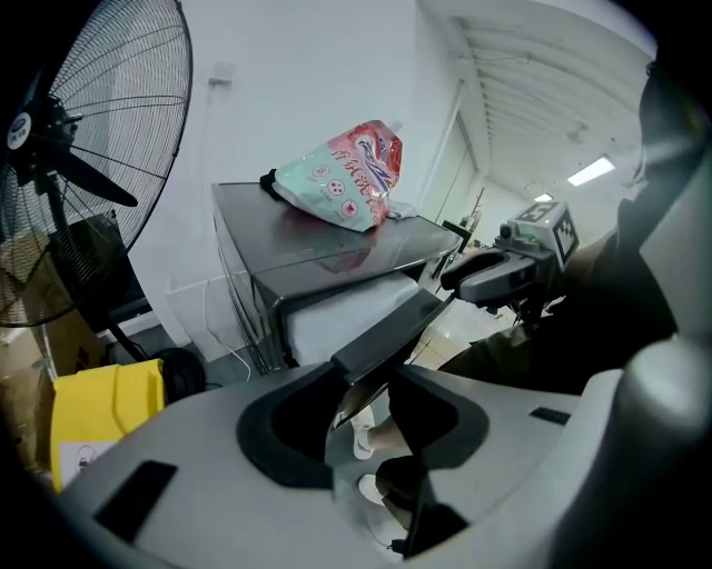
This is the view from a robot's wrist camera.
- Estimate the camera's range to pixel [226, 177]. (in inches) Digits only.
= 19.2
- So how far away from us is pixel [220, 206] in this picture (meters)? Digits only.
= 0.190
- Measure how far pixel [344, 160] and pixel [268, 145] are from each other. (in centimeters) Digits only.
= 62.7
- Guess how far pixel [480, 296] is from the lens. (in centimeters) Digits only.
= 16.0
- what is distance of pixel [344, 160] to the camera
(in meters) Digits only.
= 0.206
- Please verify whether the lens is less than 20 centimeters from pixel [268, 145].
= no
